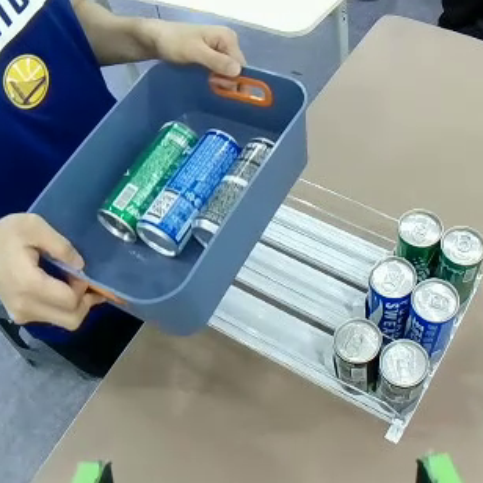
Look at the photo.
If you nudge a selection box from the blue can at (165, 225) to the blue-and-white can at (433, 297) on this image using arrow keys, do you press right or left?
right

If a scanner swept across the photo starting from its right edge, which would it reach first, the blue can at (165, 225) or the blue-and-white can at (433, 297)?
the blue-and-white can

